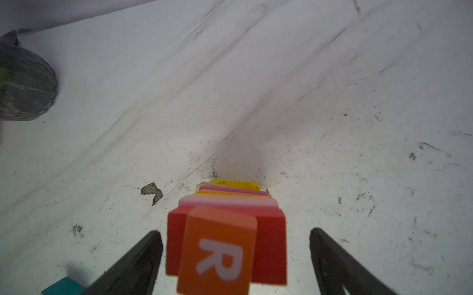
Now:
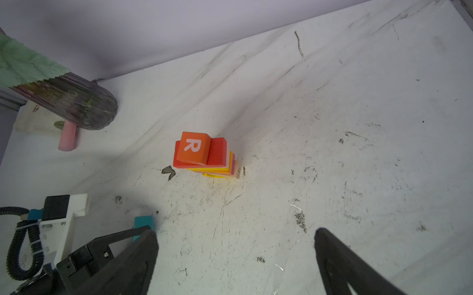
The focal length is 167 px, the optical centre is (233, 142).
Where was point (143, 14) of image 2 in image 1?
out of view
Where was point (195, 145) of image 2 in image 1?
[226, 261]
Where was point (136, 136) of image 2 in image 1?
[95, 134]
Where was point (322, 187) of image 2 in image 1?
[382, 223]
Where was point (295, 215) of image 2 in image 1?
hidden
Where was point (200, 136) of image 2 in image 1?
[239, 236]
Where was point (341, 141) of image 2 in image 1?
[413, 156]
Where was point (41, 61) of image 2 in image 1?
out of view
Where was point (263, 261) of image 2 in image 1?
out of view
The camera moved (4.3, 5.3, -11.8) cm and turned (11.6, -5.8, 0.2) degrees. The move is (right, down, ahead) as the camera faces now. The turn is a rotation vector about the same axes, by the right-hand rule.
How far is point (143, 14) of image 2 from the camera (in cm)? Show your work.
Match in image 1: out of view, so can't triangulate
Estimated depth ≈ 35.0 cm
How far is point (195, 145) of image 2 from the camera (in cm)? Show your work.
Match in image 1: (226, 261)
Lens distortion: small, but non-square pixels can throw off triangulation
Estimated depth ≈ 17.2 cm
